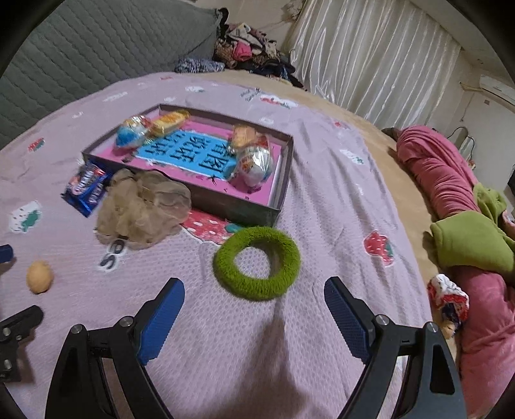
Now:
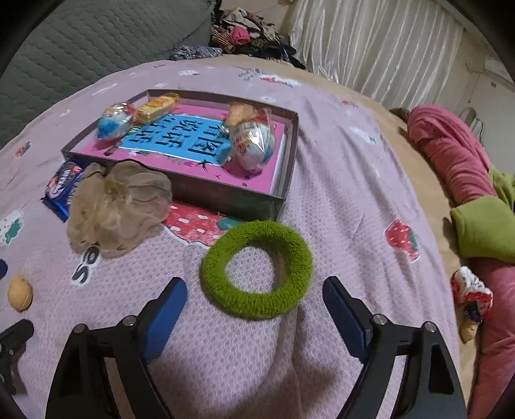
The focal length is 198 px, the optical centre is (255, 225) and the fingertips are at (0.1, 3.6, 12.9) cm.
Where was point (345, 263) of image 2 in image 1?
[327, 262]
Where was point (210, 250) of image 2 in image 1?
[221, 247]
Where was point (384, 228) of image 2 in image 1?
[363, 238]
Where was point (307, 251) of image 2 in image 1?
[296, 250]
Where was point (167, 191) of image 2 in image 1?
[187, 198]
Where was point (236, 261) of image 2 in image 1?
[241, 257]
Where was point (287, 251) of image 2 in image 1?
[281, 249]
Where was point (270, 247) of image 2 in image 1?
[267, 247]
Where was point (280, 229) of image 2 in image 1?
[276, 234]
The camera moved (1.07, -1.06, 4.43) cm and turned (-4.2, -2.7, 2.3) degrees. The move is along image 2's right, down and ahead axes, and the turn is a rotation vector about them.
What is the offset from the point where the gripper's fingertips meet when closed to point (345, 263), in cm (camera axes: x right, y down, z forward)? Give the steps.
Match in image 1: (327, 262)
Lens distortion: small
Corrected for the turn = (327, 262) rotated by (4.2, 2.7, -2.3) degrees = (338, 245)
Disparity in y = 245 - 263 = -18 px
Pixels from centre = 245 - 225 = 20 px
Depth = (focal length * move down - pixels from centre * move ahead) / disparity = (198 * (-1.06) - 20 * 4.43) / (-18) = (-209.88 - 88.6) / (-18) = -298.48 / (-18) = 16.6 cm
Right of the camera: about 8.2 cm
Down from the camera: about 3.5 cm
Offset = (right, down, depth) - fingertips = (8.2, 3.5, 16.6) - (0.1, 3.6, 12.9) = (8.1, -0.1, 3.7) cm
Would the fingertips close on that exact spot? no
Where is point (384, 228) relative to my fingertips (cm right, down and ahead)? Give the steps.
Match in image 1: (363, 238)
Lens distortion: too large to triangulate
Estimated depth: about 19.9 cm
Right of the camera: about 15.2 cm
Down from the camera: about 0.4 cm
Offset = (right, down, depth) - fingertips = (15.2, 0.4, 19.9) - (0.1, 3.6, 12.9) = (15.1, -3.2, 7.0) cm
Would the fingertips close on that exact spot? no
